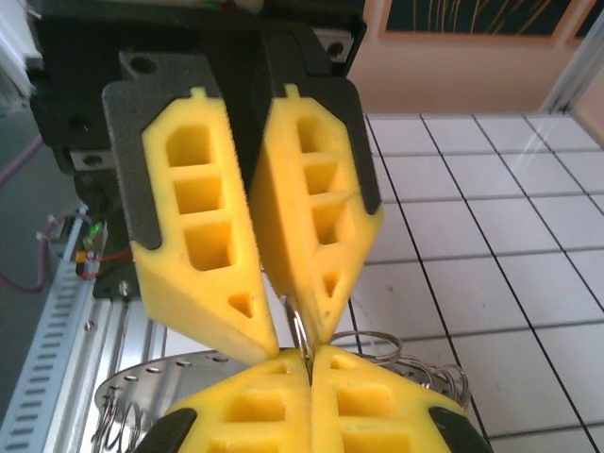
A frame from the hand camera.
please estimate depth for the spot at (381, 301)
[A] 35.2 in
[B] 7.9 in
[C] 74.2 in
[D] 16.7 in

[D]

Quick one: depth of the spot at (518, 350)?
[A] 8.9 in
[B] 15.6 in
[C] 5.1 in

[B]

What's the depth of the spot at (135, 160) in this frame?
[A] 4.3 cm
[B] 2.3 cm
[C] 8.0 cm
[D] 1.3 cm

[C]

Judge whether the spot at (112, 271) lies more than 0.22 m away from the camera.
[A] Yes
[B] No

[A]

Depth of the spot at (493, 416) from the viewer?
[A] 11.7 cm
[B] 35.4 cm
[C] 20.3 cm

[B]

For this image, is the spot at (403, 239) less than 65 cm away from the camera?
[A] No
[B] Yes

[B]

